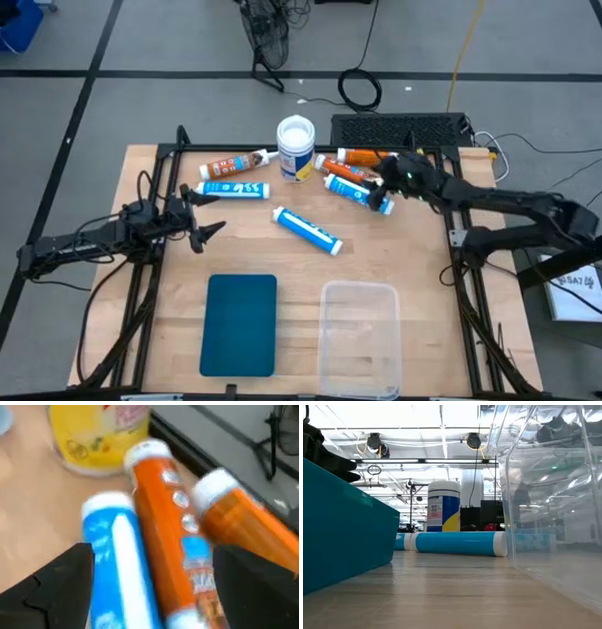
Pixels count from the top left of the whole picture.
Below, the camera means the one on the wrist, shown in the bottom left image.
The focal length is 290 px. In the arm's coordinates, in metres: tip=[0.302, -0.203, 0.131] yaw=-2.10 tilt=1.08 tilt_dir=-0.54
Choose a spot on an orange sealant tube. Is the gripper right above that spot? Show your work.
Orange sealant tube: at (170, 539)
Spot straight below the gripper: (141, 622)
Gap right in the image ≈ 0.024 m
Gap up in the image ≈ 0.058 m
Image right, in the arm's axes = (cos(yaw), sin(yaw)) = (cos(-2.10), sin(-2.10)) = (-0.505, -0.863)
Image up, in the arm's axes = (-sin(yaw), cos(yaw)) = (0.863, -0.505)
Move = gap right · image right + gap up · image up = 0.024 · (-0.505, -0.863) + 0.058 · (0.863, -0.505) = (0.038, -0.050) m
Goal = tip + move = (0.302, -0.203) + (0.038, -0.050) = (0.340, -0.253) m
Length of the move = √(0.038² + (-0.050)²) = 0.063 m
Lined up (within 0.02 m)? 0.063 ≥ 0.02, so no
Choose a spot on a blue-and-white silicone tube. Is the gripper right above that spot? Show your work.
Blue-and-white silicone tube: at (122, 572)
Spot straight below the gripper: (141, 622)
Gap right in the image ≈ -0.011 m
Gap up in the image ≈ 0.032 m
Image right, in the arm's axes = (cos(yaw), sin(yaw)) = (cos(-2.10), sin(-2.10)) = (-0.505, -0.863)
Image up, in the arm's axes = (-sin(yaw), cos(yaw)) = (0.863, -0.505)
Move = gap right · image right + gap up · image up = -0.011 · (-0.505, -0.863) + 0.032 · (0.863, -0.505) = (0.033, -0.007) m
Goal = tip + move = (0.302, -0.203) + (0.033, -0.007) = (0.335, -0.210) m
Length of the move = √(0.033² + (-0.007)²) = 0.034 m
Lined up (within 0.02 m)? 0.034 ≥ 0.02, so no
